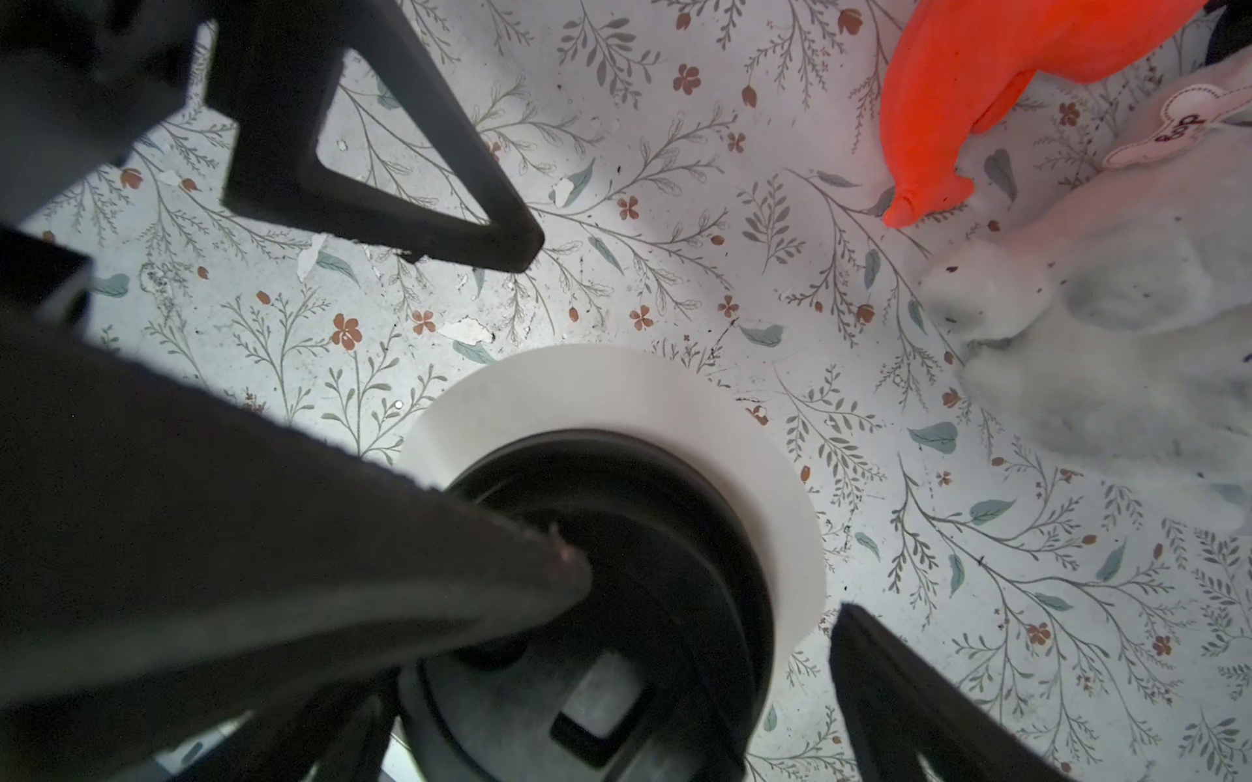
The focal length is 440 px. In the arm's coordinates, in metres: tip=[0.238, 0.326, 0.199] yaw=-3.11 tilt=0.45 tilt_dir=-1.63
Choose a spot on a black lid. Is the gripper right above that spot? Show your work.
Black lid: pixel (571, 712)
Spot straight below the gripper: (623, 633)
Error right in the picture ≈ -0.011 m
Error up in the picture ≈ -0.009 m
Picture right, in the arm's axes = (cos(yaw), sin(yaw)) = (cos(-3.11), sin(-3.11)) = (-1.000, -0.032)
Picture up, in the arm's axes = (-sin(yaw), cos(yaw)) = (0.032, -1.000)
Move = error right × picture right + error up × picture up = -0.011 × (-1.000, -0.032) + (-0.009) × (0.032, -1.000) = (0.011, 0.009) m
Goal = tip + move = (0.238, 0.326) + (0.011, 0.009) = (0.249, 0.335) m
Distance to move = √(0.011² + 0.009²) = 0.014 m
Lined up (within 0.02 m)? 0.014 < 0.02, so yes
